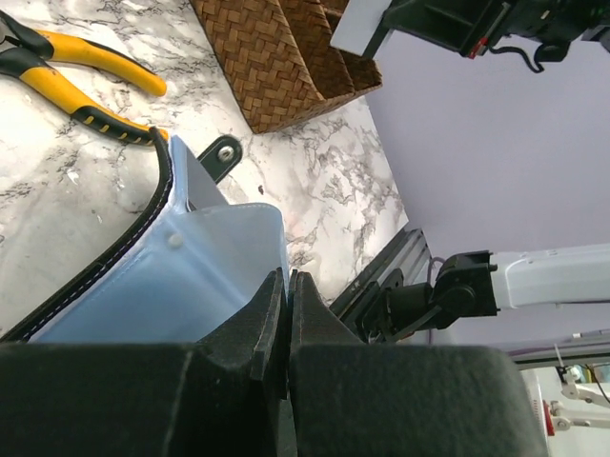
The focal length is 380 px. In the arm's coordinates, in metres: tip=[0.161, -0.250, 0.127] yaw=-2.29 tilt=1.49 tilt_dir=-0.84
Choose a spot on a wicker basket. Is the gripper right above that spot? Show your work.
Wicker basket: pixel (284, 71)
Spot straight below the gripper: (229, 298)
Gap right in the image ≈ 0.048 m
Gap up in the image ≈ 0.228 m
Image right, in the arm's axes = (cos(yaw), sin(yaw)) = (cos(-2.29), sin(-2.29)) = (-0.659, -0.752)
Image up, in the arm's axes = (-sin(yaw), cos(yaw)) = (0.752, -0.659)
Move = gap right × image right + gap up × image up = 0.048 × (-0.659, -0.752) + 0.228 × (0.752, -0.659) = (0.140, -0.186) m
Target = tip + move = (0.161, -0.250) + (0.140, -0.186) = (0.301, -0.436) m
Length of the move = √(0.140² + (-0.186)²) = 0.233 m
Lined up (within 0.02 m)? 0.233 ≥ 0.02, so no
